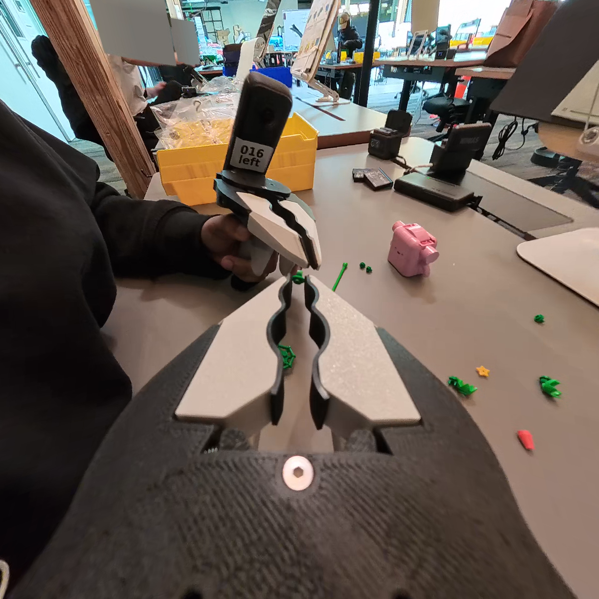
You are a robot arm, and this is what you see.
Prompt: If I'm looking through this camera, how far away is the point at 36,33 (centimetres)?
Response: 350.0 cm

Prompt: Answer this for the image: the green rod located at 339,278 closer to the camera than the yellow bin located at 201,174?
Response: yes

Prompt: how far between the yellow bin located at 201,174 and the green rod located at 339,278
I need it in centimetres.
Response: 33.2 cm

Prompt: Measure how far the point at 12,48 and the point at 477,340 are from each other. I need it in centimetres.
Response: 557.3 cm

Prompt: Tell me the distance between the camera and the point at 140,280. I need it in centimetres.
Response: 34.0 cm

